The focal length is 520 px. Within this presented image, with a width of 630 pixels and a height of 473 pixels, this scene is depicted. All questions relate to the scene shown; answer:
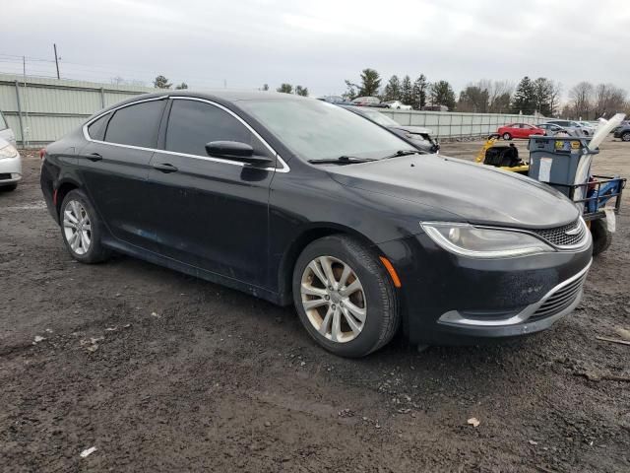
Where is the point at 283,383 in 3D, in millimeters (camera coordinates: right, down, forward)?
(-175, 830, 2947)

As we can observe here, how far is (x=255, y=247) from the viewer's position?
348cm

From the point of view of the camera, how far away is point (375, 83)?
7662cm

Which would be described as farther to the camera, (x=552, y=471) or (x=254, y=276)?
(x=254, y=276)

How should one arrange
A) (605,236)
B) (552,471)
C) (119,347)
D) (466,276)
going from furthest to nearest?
(605,236)
(119,347)
(466,276)
(552,471)

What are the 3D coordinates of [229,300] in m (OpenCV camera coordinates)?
(-0.68, 0.50, 4.16)

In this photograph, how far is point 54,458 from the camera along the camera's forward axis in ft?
7.58

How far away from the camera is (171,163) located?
3.97 metres

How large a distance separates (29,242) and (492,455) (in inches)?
214

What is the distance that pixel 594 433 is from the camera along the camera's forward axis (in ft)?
8.27

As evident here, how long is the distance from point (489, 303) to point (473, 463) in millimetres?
800

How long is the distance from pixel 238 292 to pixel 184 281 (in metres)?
0.61

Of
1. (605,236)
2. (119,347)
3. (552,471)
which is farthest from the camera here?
(605,236)

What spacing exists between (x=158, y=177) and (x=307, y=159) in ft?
4.39

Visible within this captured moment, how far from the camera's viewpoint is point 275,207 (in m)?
3.32

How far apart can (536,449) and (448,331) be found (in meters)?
0.68

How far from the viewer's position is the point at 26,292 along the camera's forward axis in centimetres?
432

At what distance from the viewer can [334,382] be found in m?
2.95

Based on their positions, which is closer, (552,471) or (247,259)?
(552,471)

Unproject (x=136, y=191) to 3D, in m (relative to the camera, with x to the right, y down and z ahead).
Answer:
(-1.46, -0.36, 4.26)

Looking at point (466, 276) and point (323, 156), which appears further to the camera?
point (323, 156)

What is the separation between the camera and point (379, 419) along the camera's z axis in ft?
8.59

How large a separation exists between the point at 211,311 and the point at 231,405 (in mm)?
1293
